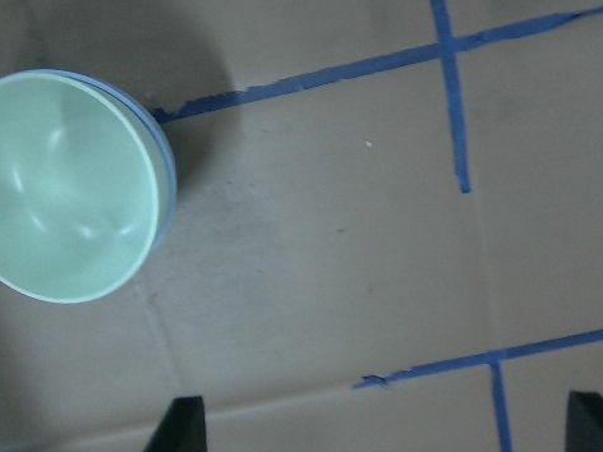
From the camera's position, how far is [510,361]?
453 millimetres

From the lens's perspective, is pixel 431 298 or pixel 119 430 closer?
pixel 431 298

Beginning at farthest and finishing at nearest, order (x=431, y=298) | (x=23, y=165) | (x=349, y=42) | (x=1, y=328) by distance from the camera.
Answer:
(x=1, y=328) > (x=431, y=298) > (x=23, y=165) > (x=349, y=42)

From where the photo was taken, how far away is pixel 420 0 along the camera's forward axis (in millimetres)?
358

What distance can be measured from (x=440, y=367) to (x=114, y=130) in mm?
294

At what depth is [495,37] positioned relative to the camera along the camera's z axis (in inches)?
14.31

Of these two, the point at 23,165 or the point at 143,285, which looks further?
the point at 143,285

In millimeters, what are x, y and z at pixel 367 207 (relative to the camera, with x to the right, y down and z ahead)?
(46, -13, 412)

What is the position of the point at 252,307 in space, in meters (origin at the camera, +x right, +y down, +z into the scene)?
(-0.036, 0.060, 0.447)

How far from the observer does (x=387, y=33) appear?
367mm

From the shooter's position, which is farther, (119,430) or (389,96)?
(119,430)

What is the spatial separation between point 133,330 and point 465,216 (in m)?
0.261

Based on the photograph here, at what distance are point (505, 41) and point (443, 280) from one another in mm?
173

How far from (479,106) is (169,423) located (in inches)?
12.27

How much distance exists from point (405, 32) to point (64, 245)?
0.264 m

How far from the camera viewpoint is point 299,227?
1.381 ft

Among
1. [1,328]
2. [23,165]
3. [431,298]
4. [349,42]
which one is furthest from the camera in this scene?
[1,328]

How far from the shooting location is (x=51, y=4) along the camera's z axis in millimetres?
374

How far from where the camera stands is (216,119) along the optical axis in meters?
0.395

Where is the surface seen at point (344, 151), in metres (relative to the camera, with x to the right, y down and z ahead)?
(0.029, -0.051, 0.398)

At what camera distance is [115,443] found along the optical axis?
502mm

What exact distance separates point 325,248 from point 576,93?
7.90 inches

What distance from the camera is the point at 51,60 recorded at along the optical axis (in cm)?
38.8
